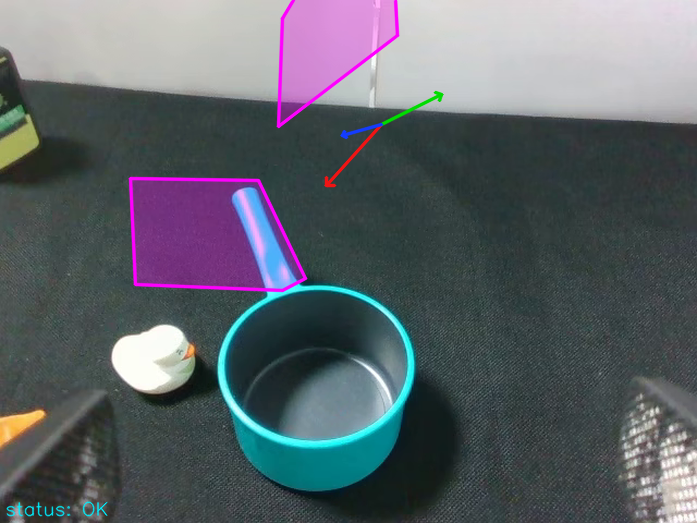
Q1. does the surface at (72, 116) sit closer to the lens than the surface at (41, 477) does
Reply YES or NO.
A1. NO.

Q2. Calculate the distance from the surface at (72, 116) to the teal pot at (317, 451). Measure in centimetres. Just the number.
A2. 45.0

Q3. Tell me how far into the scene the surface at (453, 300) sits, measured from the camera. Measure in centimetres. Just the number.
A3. 49.0

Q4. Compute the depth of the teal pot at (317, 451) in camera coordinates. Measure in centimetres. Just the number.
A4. 34.0

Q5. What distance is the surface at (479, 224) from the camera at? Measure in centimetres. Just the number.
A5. 54.8

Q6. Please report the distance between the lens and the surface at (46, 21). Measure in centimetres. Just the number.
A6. 63.8

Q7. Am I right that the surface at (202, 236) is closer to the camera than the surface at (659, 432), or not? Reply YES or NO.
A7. NO.

